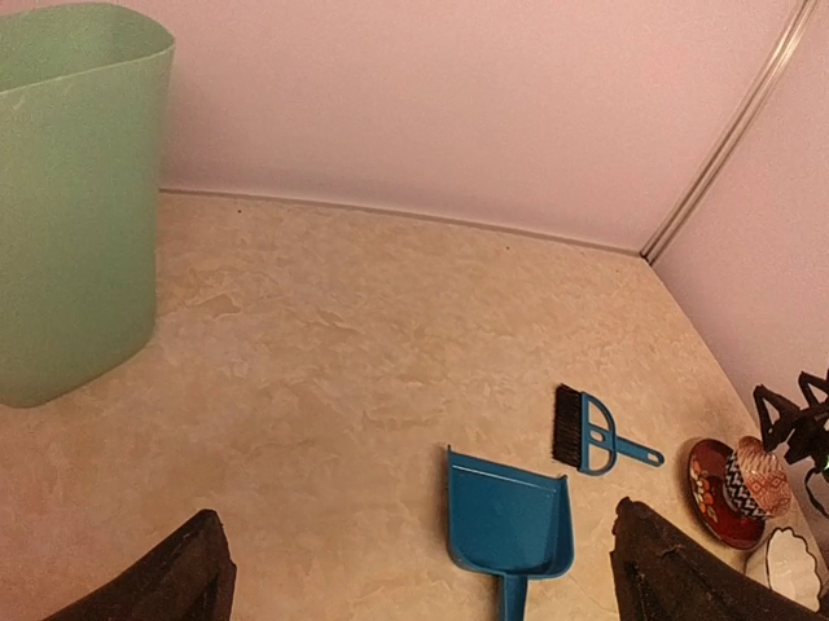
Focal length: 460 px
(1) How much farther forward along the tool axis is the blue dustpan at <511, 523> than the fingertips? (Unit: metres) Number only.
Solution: 0.180
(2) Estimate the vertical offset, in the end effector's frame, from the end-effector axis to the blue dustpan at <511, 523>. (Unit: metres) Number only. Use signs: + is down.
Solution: 0.235
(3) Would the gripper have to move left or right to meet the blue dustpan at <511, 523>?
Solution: right
